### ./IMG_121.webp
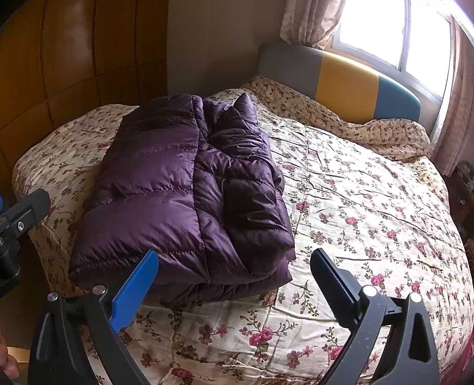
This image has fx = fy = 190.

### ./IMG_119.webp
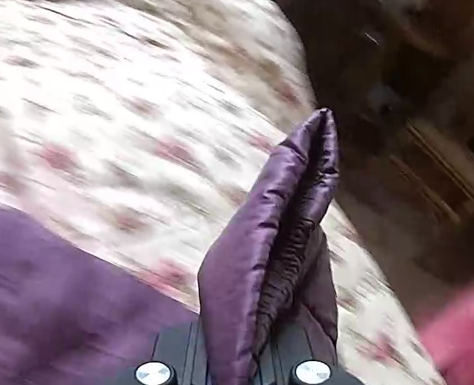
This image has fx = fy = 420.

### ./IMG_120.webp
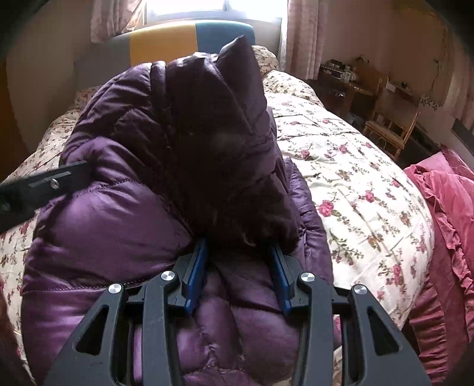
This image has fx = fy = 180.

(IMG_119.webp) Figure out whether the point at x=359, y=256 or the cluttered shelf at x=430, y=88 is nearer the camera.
the point at x=359, y=256
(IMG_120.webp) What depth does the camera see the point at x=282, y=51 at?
98.7 cm
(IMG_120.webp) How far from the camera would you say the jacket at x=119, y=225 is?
7.8 cm
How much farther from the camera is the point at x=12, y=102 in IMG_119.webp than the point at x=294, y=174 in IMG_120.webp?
14.5 cm
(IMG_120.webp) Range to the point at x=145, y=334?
4.2 cm
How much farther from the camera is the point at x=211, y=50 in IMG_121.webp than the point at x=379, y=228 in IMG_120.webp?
109.1 cm
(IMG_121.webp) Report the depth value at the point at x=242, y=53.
121.3 cm
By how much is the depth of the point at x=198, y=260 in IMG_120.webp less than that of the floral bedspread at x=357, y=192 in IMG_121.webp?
27.1 cm
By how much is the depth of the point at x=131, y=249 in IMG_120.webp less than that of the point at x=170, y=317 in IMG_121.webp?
7.3 cm
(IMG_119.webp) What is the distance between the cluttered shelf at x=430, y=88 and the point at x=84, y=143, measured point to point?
146.0 cm
